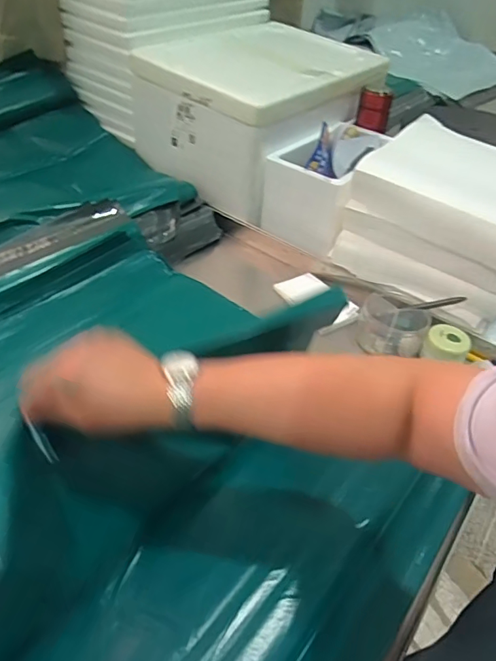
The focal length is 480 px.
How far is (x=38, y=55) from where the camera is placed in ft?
3.27

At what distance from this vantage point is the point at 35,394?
0.37 m

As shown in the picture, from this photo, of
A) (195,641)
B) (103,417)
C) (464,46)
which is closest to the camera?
(103,417)

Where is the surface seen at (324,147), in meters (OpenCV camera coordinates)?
(0.122, -0.293, 0.775)

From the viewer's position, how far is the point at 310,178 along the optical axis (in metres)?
0.78

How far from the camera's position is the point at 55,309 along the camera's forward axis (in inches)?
26.59

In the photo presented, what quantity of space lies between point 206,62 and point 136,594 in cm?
93.3

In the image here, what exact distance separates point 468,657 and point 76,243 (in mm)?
682

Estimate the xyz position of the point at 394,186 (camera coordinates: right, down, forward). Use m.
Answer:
(0.206, -0.202, 0.679)

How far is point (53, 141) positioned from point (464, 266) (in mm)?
837

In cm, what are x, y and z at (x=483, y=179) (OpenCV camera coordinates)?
(34.8, -22.3, 71.6)

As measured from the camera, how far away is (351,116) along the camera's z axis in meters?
0.99

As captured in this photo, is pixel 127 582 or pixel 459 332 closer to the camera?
pixel 127 582

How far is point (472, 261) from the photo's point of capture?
66.6 cm

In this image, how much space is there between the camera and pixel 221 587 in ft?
1.53

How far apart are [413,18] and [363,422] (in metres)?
2.21

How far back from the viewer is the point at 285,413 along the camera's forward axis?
1.245 ft

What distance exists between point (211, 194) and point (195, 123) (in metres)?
0.14

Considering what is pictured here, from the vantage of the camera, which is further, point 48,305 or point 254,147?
point 254,147

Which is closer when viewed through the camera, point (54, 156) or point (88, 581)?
point (88, 581)

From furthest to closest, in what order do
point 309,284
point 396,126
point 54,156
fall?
point 396,126 > point 54,156 > point 309,284

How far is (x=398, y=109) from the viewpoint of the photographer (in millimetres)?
1499

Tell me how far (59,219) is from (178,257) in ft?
0.68
